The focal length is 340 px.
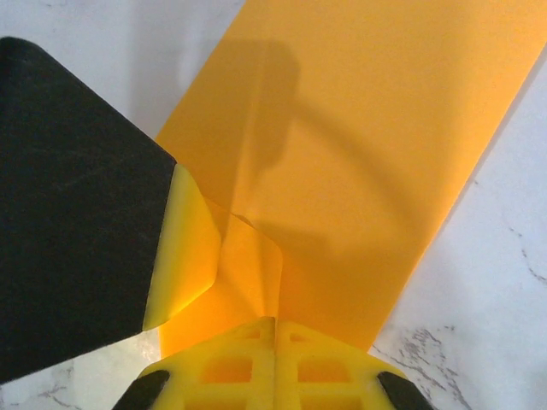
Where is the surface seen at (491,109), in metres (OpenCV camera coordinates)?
(0.064, -0.029, 0.097)

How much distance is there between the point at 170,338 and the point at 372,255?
0.067 m

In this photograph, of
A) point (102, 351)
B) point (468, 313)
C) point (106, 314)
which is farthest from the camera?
point (102, 351)

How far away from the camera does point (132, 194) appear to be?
6.5 cm

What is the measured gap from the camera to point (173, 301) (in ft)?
0.228

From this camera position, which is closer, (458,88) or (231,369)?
(231,369)

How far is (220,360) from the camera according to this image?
70 millimetres

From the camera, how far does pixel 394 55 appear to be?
10.9cm

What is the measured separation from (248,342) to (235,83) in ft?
0.292

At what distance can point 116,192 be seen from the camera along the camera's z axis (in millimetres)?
63

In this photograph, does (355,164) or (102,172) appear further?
(355,164)

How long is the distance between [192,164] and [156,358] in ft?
0.210

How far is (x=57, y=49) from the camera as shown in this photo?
151mm

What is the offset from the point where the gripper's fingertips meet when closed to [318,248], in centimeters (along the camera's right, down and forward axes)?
(1.3, -2.4, 0.7)

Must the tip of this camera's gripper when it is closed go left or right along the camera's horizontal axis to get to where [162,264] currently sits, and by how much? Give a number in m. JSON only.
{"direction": "left", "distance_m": 0.023}

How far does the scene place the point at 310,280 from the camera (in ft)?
0.323

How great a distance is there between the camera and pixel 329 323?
9.4 centimetres

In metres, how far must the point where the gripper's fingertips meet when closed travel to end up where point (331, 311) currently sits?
0.017

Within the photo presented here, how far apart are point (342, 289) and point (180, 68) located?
101mm

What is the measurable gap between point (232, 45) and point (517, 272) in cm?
11.7

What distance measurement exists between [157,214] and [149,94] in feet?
0.268

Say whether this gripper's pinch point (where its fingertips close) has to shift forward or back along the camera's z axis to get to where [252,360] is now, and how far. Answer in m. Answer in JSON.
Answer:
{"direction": "back", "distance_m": 0.024}

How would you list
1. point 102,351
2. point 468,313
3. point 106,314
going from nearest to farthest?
point 106,314 → point 468,313 → point 102,351

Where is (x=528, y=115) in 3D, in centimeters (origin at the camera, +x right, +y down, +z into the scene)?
(7.2, -2.6, 9.4)

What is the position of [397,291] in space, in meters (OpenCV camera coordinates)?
(0.034, 0.023, 0.092)

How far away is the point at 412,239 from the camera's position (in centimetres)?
9.4
